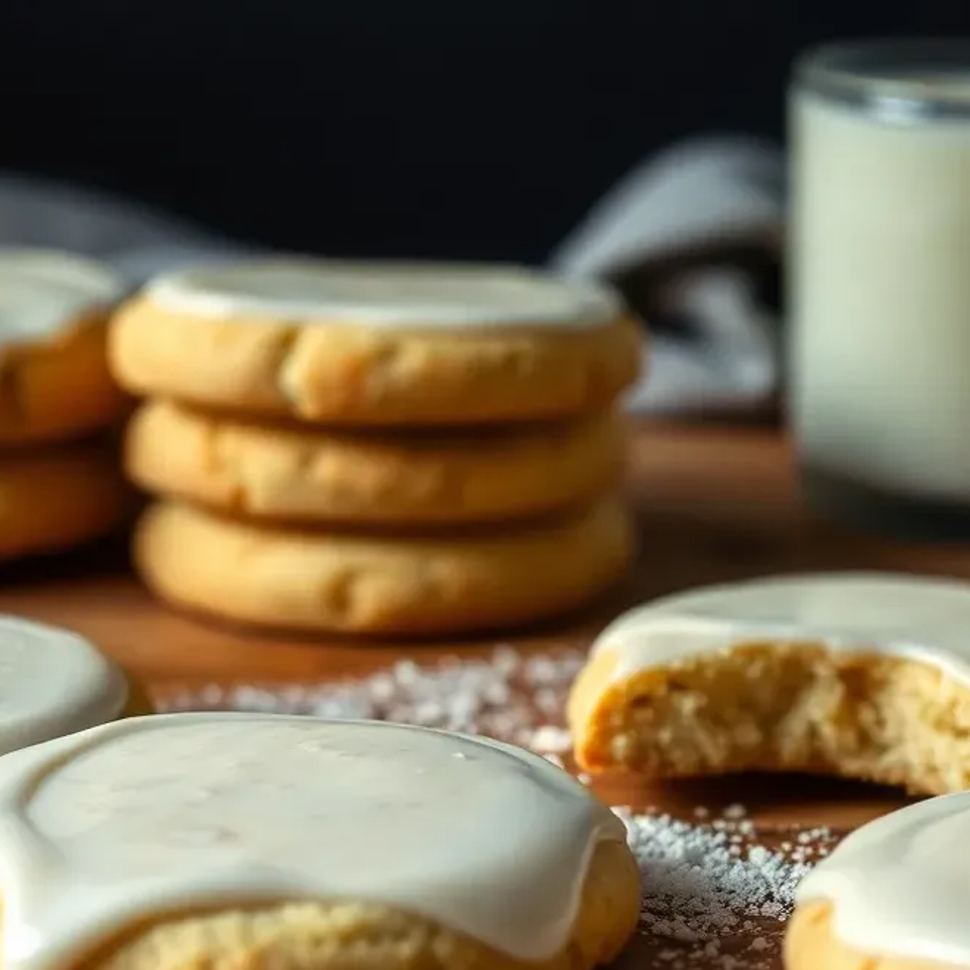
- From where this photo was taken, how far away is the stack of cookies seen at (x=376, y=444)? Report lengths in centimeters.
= 50.6
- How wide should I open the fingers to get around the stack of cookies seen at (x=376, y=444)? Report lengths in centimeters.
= 7.6
